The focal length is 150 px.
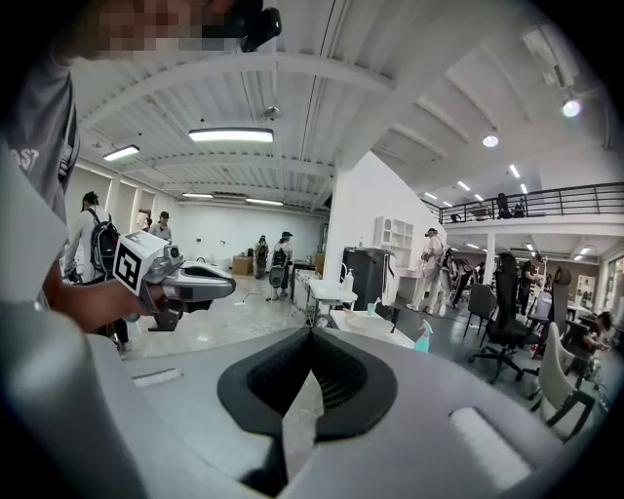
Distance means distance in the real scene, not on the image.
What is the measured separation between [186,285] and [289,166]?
2.965 meters

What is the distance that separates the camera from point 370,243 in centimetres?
333.0

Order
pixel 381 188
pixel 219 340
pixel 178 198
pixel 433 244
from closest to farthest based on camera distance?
pixel 219 340 < pixel 433 244 < pixel 381 188 < pixel 178 198

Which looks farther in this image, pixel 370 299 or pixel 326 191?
pixel 326 191

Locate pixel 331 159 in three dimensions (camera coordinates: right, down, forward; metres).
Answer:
(0.363, -1.758, 2.462)

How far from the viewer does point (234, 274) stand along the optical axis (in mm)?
4801

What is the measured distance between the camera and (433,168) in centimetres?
527.6

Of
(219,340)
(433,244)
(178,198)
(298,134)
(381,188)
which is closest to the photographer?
(219,340)

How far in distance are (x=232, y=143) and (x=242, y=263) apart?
374.2 cm

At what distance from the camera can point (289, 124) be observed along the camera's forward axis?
5.353ft

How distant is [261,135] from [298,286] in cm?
233.8

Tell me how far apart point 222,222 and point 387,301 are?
17.780 ft

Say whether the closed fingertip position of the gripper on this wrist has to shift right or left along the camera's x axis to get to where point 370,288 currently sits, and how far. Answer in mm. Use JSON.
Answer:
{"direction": "right", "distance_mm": 838}

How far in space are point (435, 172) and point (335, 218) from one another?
6995 millimetres

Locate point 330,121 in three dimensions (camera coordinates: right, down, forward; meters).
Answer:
(0.240, -1.718, 1.528)

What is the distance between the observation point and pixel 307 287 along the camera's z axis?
8.045 feet

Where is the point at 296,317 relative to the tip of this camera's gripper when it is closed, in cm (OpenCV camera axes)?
(-26.2, 111.9, 247.2)

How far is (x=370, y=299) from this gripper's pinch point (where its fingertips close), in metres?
2.110

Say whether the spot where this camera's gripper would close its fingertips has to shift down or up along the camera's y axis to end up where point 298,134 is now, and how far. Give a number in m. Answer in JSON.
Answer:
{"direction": "up", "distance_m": 1.835}

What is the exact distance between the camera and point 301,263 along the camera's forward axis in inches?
136.78

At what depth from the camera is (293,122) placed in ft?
5.230

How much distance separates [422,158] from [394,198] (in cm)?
493.2

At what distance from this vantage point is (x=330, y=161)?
99.54 inches

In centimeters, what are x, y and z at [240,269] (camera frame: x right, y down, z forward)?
(-248.2, 55.7, 483.9)

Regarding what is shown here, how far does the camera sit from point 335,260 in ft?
7.855

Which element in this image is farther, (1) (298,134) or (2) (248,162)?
(2) (248,162)
